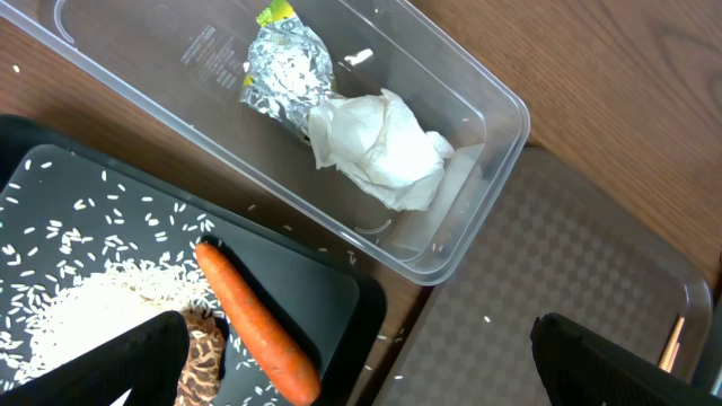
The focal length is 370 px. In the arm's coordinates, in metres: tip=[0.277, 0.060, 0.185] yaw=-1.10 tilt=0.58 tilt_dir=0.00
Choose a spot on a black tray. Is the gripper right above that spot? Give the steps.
Black tray: at (324, 299)
Spot straight below the gripper: (289, 259)
Gap right in the image ≈ 0.028 m
Gap up in the image ≈ -0.031 m
Image right, in the arm's axes = (cos(yaw), sin(yaw)) = (cos(-1.10), sin(-1.10)) = (0.454, -0.891)
Image up, in the arm's axes = (-sin(yaw), cos(yaw)) = (0.891, 0.454)
Move = gap right · image right + gap up · image up = 0.028 · (0.454, -0.891) + (-0.031) · (0.891, 0.454) = (-0.015, -0.039) m
Target = tip + move = (0.277, 0.060) + (-0.015, -0.039) = (0.262, 0.021) m
Length of the move = √((-0.015)² + (-0.039)²) = 0.042 m
Lined up (within 0.02 m)? 0.042 ≥ 0.02, so no
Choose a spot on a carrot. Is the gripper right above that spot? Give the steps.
Carrot: at (279, 355)
Spot straight below the gripper: (289, 259)
Gap right in the image ≈ -0.008 m
Gap up in the image ≈ -0.063 m
Image right, in the arm's axes = (cos(yaw), sin(yaw)) = (cos(-1.10), sin(-1.10)) = (0.454, -0.891)
Image up, in the arm's axes = (-sin(yaw), cos(yaw)) = (0.891, 0.454)
Move = gap right · image right + gap up · image up = -0.008 · (0.454, -0.891) + (-0.063) · (0.891, 0.454) = (-0.060, -0.021) m
Target = tip + move = (0.277, 0.060) + (-0.060, -0.021) = (0.217, 0.039) m
Length of the move = √((-0.060)² + (-0.021)²) = 0.064 m
Lined up (within 0.02 m)? 0.064 ≥ 0.02, so no
